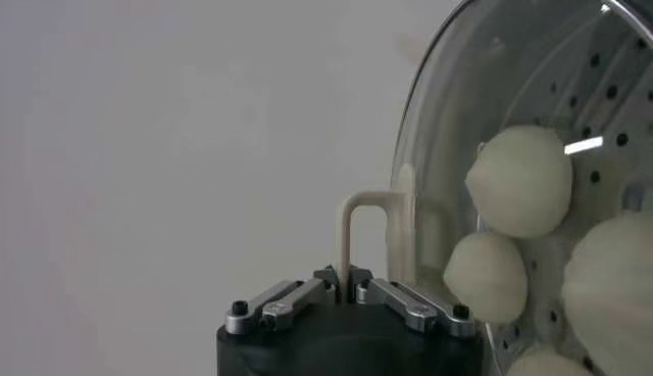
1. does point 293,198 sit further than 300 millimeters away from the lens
Yes.
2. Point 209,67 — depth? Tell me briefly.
Estimated at 553 millimeters.
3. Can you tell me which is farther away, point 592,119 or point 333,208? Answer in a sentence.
It would be point 333,208.
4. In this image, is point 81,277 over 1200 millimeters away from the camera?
No.
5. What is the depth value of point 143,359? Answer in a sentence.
Its depth is about 482 millimeters.
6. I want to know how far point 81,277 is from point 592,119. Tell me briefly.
Close to 636 millimeters.
